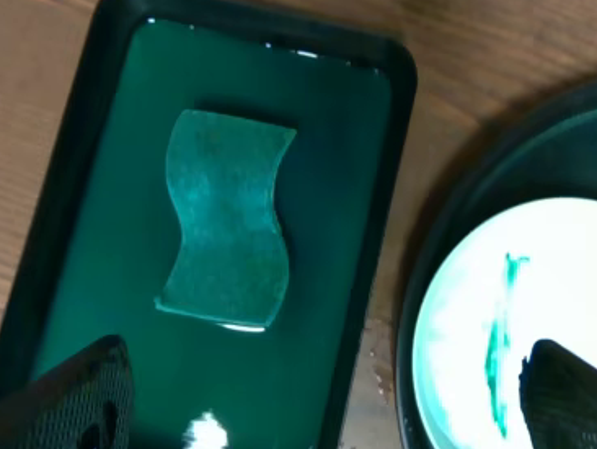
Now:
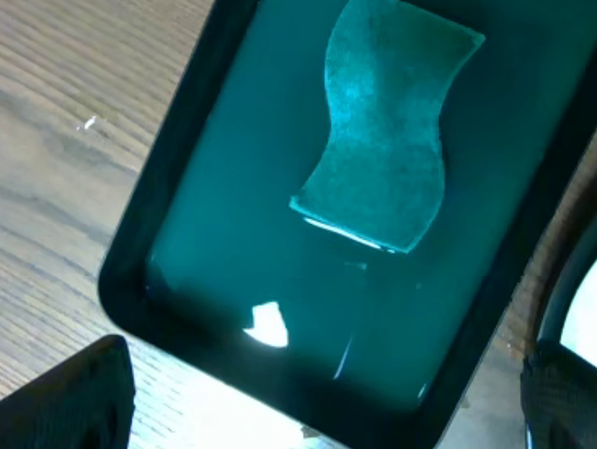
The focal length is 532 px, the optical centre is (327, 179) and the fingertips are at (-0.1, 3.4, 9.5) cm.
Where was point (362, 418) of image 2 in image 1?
out of view
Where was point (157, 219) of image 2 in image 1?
[30, 350]
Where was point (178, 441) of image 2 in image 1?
out of view
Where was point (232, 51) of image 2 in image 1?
[82, 180]
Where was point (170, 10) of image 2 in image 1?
[19, 154]
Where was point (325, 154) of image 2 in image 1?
[179, 254]
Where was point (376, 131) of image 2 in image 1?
[220, 226]
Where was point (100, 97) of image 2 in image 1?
out of view
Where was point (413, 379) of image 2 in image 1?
[302, 444]
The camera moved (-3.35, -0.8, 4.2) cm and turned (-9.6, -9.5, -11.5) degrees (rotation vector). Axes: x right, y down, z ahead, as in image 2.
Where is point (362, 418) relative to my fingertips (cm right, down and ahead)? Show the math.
Same point in image 1: out of view, so can't triangulate
Depth by eye ≈ 28.2 cm
Right of the camera = (x − centre x) × depth ÷ focal length = (362 − 327) × 28.2 ÷ 532 = 1.9 cm
Down from the camera = (y − centre y) × depth ÷ focal length = (418 − 179) × 28.2 ÷ 532 = 12.7 cm
Offset = (right, down, depth) − fingertips = (1.9, 12.7, 28.2) − (-0.1, 3.4, 9.5) = (2.0, 9.3, 18.7) cm
Between the fingers? no
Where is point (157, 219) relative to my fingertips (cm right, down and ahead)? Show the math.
Same point in image 1: (30, 350)
Lens distortion: small, but there's too little parallax to triangulate reliably
Depth by eye ≈ 29.1 cm
Right of the camera = (x − centre x) × depth ÷ focal length = (157 − 327) × 29.1 ÷ 532 = -9.3 cm
Down from the camera = (y − centre y) × depth ÷ focal length = (219 − 179) × 29.1 ÷ 532 = 2.2 cm
Offset = (right, down, depth) − fingertips = (-9.3, 2.2, 29.1) − (-0.1, 3.4, 9.5) = (-9.2, -1.2, 19.6) cm
Between the fingers? no
